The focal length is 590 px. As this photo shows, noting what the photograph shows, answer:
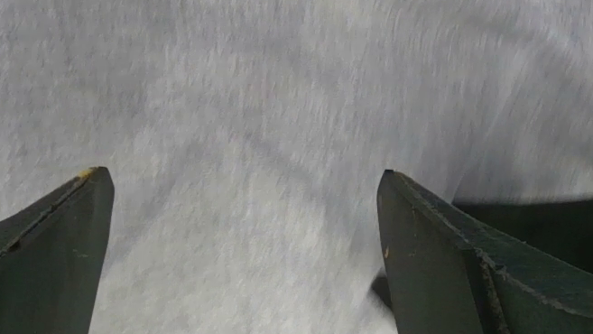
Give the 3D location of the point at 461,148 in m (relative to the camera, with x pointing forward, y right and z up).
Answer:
(0.310, 0.084, 0.010)

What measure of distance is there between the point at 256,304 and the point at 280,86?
10.0 cm

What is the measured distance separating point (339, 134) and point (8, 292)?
20.2 centimetres

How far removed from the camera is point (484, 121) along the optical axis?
313mm

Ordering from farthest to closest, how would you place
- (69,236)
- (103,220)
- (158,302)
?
(158,302)
(103,220)
(69,236)

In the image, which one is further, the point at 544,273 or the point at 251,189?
the point at 251,189

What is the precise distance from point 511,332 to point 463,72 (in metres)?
0.237

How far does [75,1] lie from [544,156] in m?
0.262

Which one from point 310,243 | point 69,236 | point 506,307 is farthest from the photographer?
point 310,243

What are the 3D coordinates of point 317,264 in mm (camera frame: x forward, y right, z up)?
(285, 9, -45)

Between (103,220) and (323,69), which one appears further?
(323,69)

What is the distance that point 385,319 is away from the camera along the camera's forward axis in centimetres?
31.2

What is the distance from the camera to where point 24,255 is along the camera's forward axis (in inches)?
3.55

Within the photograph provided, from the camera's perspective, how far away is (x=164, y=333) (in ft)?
0.839

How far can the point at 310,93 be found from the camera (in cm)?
26.2

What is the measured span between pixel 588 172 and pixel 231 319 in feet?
0.753

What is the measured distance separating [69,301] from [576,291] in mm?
88

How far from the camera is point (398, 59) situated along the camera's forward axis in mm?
280

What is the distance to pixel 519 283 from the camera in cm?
8.3

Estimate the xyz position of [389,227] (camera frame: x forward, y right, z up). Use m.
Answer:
(0.142, 0.021, -0.014)

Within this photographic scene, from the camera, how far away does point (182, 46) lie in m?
0.230

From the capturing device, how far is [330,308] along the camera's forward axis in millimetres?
294

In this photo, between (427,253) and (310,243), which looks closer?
(427,253)
